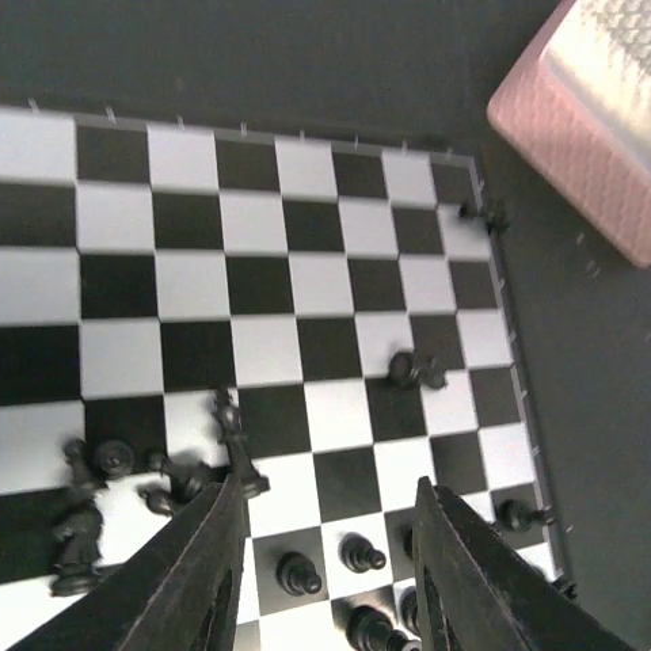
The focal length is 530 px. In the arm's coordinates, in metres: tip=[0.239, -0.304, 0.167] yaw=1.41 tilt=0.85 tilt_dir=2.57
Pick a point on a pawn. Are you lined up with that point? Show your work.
Pawn: pixel (360, 556)
Where the gripper would land if lowered vertically: (195, 505)
Offset right in the picture ≈ 0.070 m
Offset up in the picture ≈ -0.021 m
Picture right, in the arm's axes = (cos(yaw), sin(yaw)) = (cos(1.41), sin(1.41)) = (0.160, 0.987)
Picture up, in the arm's axes = (-sin(yaw), cos(yaw)) = (-0.987, 0.160)
Move = offset right · picture right + offset up · picture up = 0.070 · (0.160, 0.987) + (-0.021) · (-0.987, 0.160) = (0.032, 0.066) m
New position = tip + move = (0.239, -0.304) + (0.032, 0.066) = (0.271, -0.238) m
Length of the move = √(0.032² + 0.066²) = 0.073 m
Lined up (within 0.02 m)? 0.073 ≥ 0.02, so no
